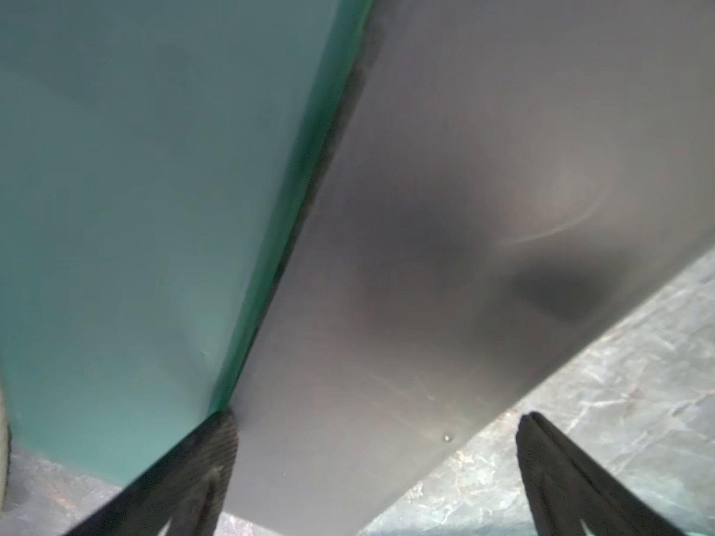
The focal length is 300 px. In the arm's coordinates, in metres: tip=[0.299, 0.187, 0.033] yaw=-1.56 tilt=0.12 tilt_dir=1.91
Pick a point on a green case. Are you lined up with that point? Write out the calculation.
Green case: at (103, 208)
Spot straight below the gripper: (372, 433)
Gap right in the image ≈ -0.056 m
Gap up in the image ≈ 0.069 m
Image right, in the arm's axes = (cos(yaw), sin(yaw)) = (cos(-1.56), sin(-1.56)) = (0.011, -1.000)
Image up, in the arm's axes = (-sin(yaw), cos(yaw)) = (1.000, 0.011)
Move = gap right × image right + gap up × image up = -0.056 × (0.011, -1.000) + 0.069 × (1.000, 0.011) = (0.068, 0.057) m
New position = tip + move = (0.299, 0.187) + (0.068, 0.057) = (0.367, 0.244) m
Distance to move = √(0.068² + 0.057²) = 0.089 m
Lined up (within 0.02 m)? 0.089 ≥ 0.02, so no
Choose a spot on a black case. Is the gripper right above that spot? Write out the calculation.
Black case: at (452, 232)
Spot straight below the gripper: (372, 433)
Gap right in the image ≈ 0.015 m
Gap up in the image ≈ 0.067 m
Image right, in the arm's axes = (cos(yaw), sin(yaw)) = (cos(-1.56), sin(-1.56)) = (0.011, -1.000)
Image up, in the arm's axes = (-sin(yaw), cos(yaw)) = (1.000, 0.011)
Move = gap right × image right + gap up × image up = 0.015 × (0.011, -1.000) + 0.067 × (1.000, 0.011) = (0.067, -0.014) m
New position = tip + move = (0.299, 0.187) + (0.067, -0.014) = (0.366, 0.173) m
Distance to move = √(0.067² + (-0.014)²) = 0.068 m
Lined up (within 0.02 m)? 0.068 ≥ 0.02, so no
